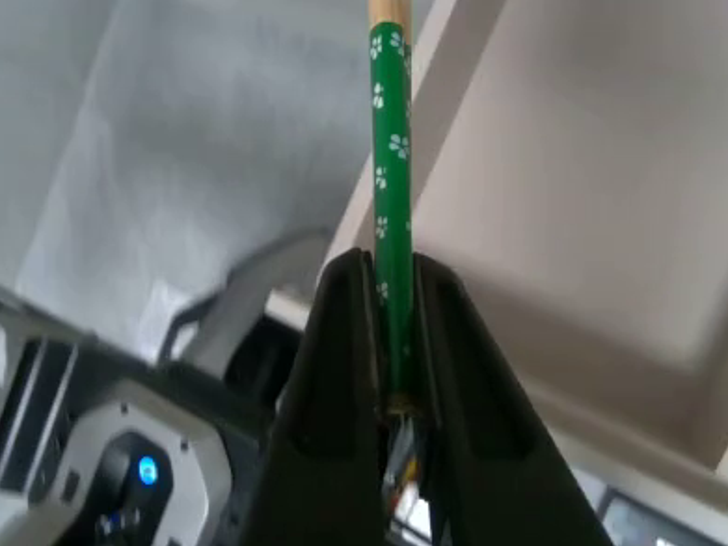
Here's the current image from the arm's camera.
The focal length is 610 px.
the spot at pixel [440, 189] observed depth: 66cm
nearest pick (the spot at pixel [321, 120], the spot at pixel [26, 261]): the spot at pixel [321, 120]
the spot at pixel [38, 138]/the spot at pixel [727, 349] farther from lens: the spot at pixel [38, 138]
